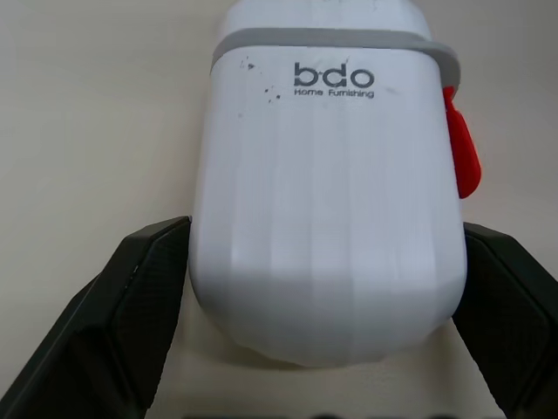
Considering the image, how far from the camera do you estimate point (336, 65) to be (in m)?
0.09

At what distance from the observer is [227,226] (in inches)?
2.72

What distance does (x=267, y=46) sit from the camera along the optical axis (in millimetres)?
87

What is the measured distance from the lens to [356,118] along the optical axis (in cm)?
7.8

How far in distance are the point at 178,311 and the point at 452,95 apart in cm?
9.7

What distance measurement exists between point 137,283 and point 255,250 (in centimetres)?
2.3

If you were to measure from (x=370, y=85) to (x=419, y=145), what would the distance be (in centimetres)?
1.9

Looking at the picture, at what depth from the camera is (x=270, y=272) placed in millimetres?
65

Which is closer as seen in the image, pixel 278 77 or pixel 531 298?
pixel 531 298

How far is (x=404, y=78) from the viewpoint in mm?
84

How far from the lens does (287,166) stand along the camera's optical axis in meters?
0.07

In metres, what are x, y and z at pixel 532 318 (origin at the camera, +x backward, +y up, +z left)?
(-0.061, -0.019, -0.044)

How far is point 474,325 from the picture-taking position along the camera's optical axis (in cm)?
7.8

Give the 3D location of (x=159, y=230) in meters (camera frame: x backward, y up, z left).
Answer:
(-0.081, -0.005, 0.029)

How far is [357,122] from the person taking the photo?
78mm

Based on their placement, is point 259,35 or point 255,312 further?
point 259,35

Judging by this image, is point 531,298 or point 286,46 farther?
point 286,46

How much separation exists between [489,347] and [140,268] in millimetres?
75

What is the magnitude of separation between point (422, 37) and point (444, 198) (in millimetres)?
47

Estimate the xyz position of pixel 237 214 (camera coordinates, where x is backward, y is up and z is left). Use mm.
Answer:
(-70, -1, 9)

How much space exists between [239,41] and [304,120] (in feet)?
0.10
